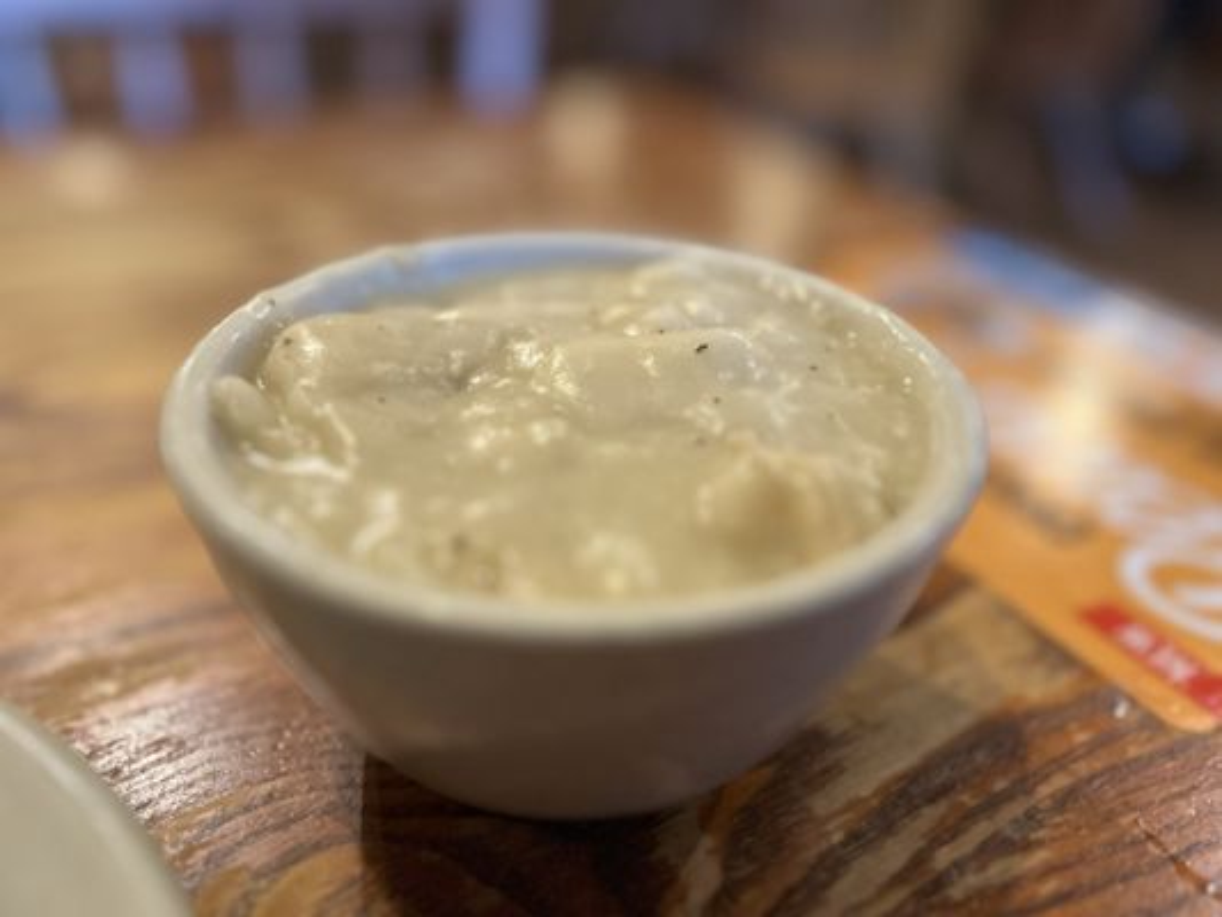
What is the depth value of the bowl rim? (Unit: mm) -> 231 mm
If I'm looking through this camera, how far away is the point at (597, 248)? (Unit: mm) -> 338 mm
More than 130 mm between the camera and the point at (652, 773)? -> yes
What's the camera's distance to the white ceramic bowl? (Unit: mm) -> 232 mm
